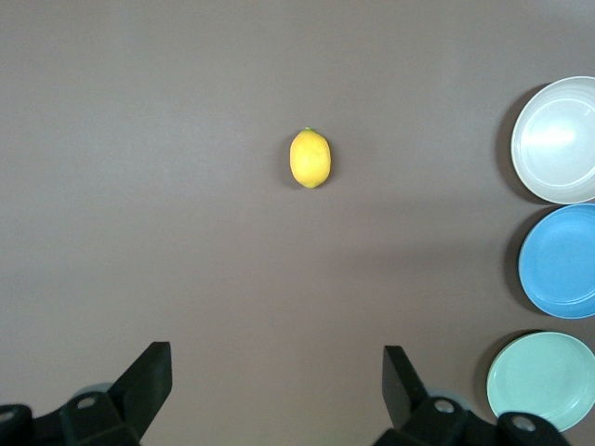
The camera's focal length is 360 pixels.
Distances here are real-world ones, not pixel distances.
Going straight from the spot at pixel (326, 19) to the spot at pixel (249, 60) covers 5.4 in.
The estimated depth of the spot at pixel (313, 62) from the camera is 22.4 in.
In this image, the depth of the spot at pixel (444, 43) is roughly 22.2 in.
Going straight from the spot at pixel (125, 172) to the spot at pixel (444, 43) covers 21.9 in.
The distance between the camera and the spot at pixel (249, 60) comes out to 22.3 in.
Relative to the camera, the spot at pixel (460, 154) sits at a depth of 23.2 in.
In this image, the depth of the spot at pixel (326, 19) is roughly 22.0 in.
